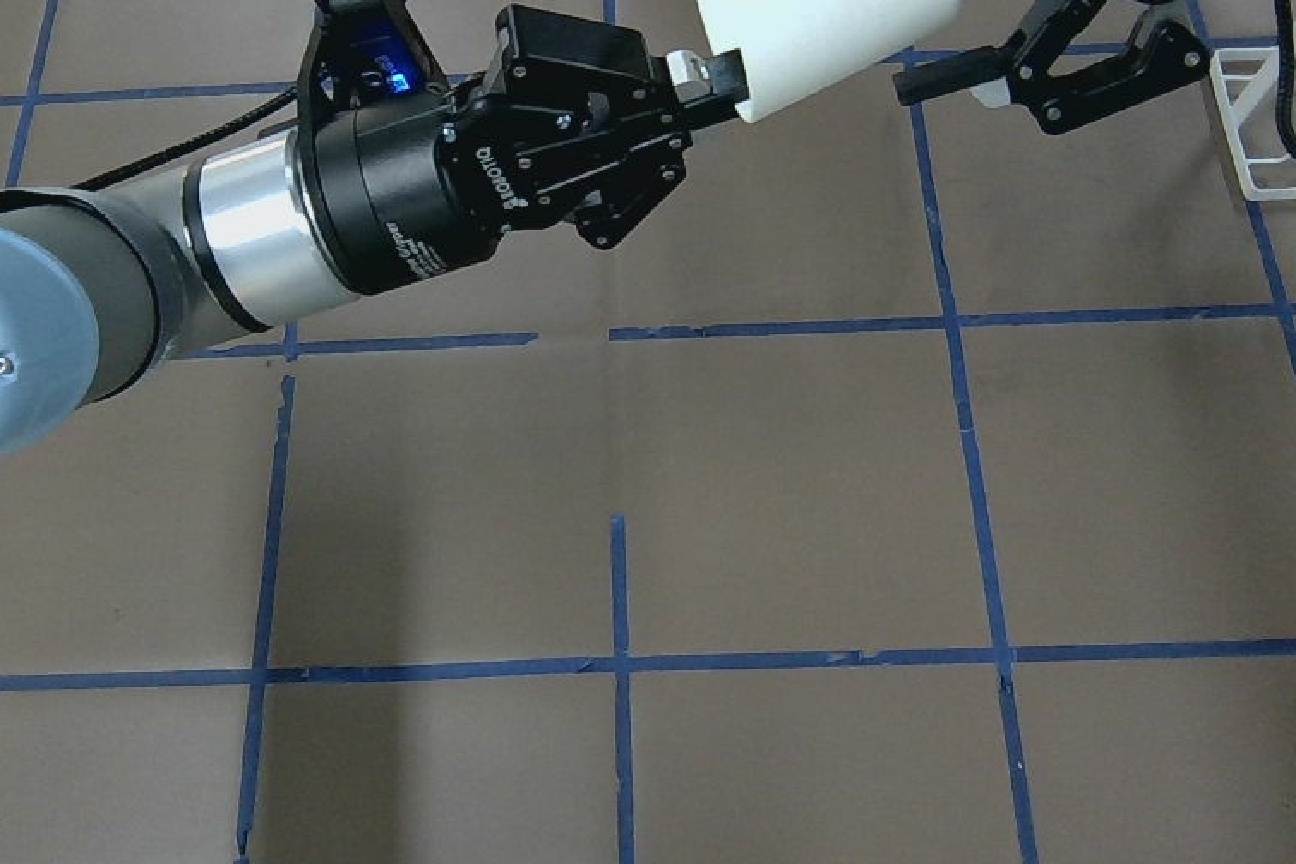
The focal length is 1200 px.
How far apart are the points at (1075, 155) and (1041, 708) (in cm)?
42.1
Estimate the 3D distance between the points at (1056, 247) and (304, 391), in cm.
56.9
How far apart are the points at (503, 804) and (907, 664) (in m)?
0.273
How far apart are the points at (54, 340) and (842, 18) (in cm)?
28.2
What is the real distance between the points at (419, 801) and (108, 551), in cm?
28.1
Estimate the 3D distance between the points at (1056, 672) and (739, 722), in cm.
20.6
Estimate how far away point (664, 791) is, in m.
0.749
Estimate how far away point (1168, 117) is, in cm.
94.0
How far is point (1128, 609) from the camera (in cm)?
78.0
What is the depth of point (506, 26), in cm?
43.2
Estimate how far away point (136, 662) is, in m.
0.801
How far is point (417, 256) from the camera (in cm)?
47.3
